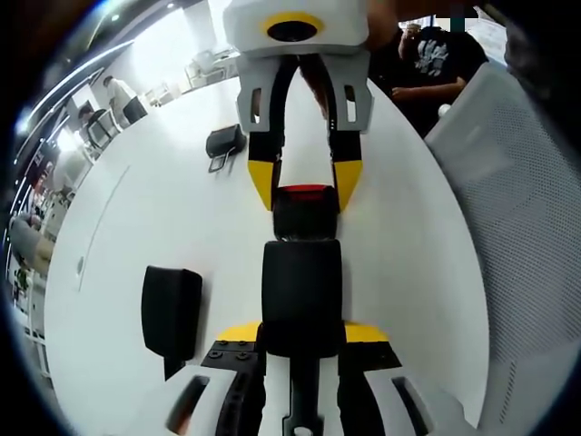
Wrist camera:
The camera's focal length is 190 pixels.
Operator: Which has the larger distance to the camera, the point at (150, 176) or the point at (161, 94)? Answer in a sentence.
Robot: Of the point at (150, 176) and the point at (161, 94), the one sitting further away is the point at (161, 94).
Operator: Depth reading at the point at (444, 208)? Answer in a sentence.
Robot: Looking through the camera, the point at (444, 208) is about 6.2 in away.
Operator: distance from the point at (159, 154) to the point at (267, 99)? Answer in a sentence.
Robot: The distance of the point at (159, 154) from the point at (267, 99) is about 10.6 in.
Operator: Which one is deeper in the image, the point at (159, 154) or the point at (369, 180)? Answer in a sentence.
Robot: Comparing the point at (369, 180) with the point at (159, 154), the object at greater depth is the point at (159, 154).
